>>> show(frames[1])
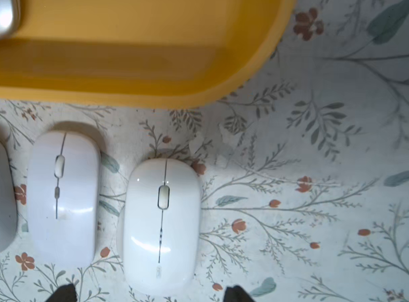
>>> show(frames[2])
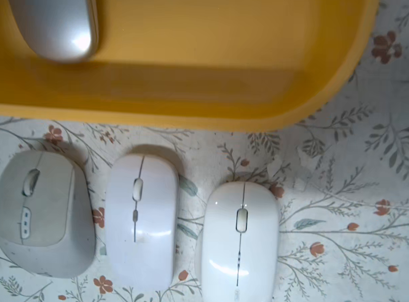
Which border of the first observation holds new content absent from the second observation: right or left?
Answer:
right
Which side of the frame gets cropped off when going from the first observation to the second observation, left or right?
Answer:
right
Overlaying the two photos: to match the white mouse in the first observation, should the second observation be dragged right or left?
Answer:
left
